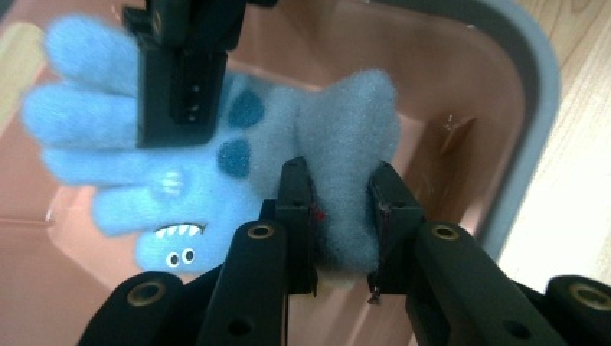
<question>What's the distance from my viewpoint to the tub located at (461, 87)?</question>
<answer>126 millimeters</answer>
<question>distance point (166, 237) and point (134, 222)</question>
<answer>14 millimeters</answer>
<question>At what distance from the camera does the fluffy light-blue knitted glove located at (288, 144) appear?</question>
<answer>98 millimeters</answer>
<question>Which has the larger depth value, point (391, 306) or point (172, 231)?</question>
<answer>point (391, 306)</answer>
